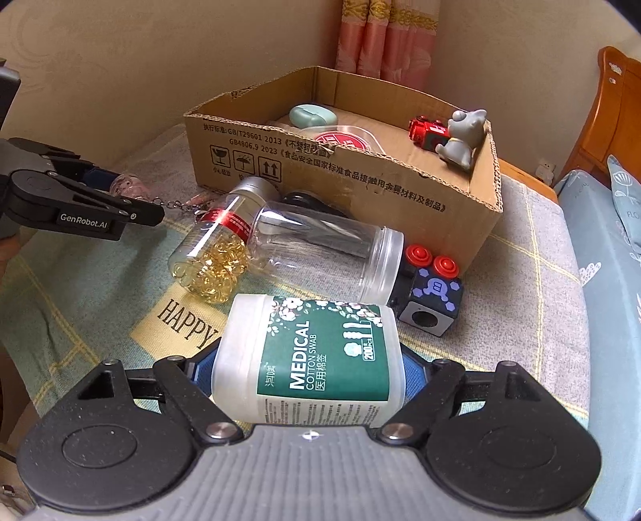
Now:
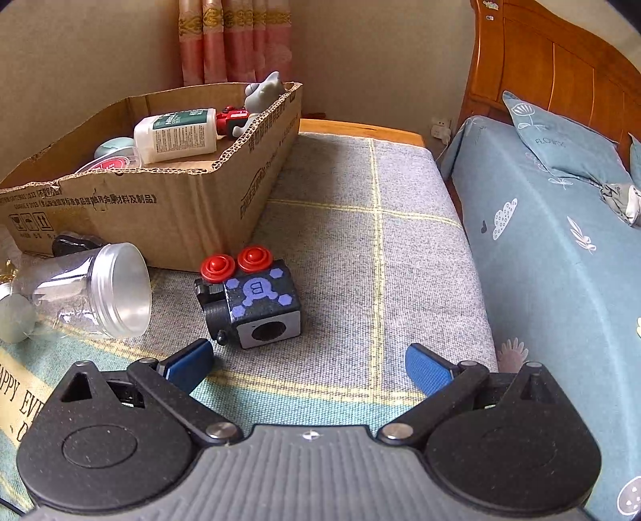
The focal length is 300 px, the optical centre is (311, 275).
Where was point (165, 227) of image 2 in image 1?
[434, 231]
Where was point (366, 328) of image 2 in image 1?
[534, 345]
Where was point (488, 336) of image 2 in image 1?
[589, 371]
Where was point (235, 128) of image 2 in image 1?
[439, 146]
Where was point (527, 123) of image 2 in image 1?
[623, 192]
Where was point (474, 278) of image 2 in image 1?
[587, 329]
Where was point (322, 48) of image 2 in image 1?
[456, 61]
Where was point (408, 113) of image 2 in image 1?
[519, 147]
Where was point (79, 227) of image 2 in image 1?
[327, 193]
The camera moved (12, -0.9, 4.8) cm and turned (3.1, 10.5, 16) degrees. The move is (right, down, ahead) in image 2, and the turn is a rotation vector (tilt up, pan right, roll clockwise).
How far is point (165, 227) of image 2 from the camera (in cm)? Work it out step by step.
Match in image 1: (434, 231)
Lens distortion: too large to triangulate
Depth by eye: about 15.3 cm
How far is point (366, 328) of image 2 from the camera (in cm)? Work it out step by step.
Match in image 1: (534, 345)
Lens distortion: too large to triangulate
Depth by eye: about 16.5 cm
